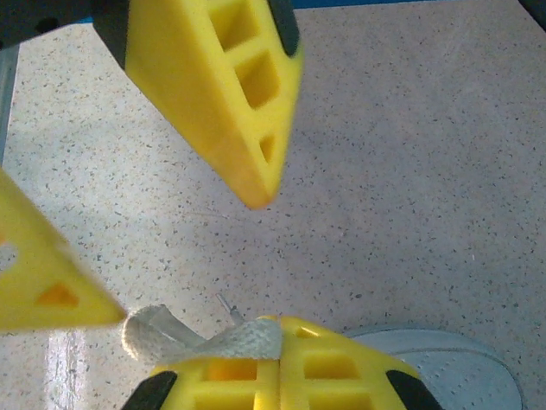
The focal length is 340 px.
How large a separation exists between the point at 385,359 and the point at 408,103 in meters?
0.391

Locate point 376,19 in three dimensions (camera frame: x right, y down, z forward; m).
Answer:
(0.145, -0.260, 0.472)

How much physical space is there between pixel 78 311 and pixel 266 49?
65 millimetres

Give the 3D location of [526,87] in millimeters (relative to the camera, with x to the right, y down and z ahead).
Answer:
(326, -150, 429)

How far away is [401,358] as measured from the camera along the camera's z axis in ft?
0.723

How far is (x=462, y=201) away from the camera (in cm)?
34.1

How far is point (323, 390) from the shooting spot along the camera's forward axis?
0.190ft

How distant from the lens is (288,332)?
0.080 m

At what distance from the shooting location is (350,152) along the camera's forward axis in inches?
14.12

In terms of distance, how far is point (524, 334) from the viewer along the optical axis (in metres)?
0.282

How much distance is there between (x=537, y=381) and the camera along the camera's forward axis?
10.46 inches

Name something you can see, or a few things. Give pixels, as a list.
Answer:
- flat pale lace (213, 339)

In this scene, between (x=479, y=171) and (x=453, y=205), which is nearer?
(x=453, y=205)

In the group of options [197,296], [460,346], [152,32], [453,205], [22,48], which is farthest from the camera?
[22,48]

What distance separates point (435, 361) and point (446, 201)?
0.572ft

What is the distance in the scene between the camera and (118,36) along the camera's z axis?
9.4cm

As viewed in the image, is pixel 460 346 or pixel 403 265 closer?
pixel 460 346

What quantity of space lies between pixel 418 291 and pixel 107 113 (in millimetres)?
355
